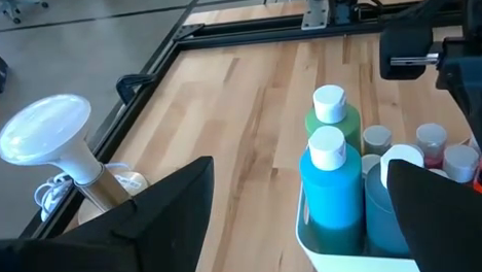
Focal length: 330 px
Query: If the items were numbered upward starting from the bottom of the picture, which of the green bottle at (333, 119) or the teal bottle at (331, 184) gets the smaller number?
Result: the teal bottle
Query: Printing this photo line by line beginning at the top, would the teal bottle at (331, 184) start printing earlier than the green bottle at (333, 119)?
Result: no
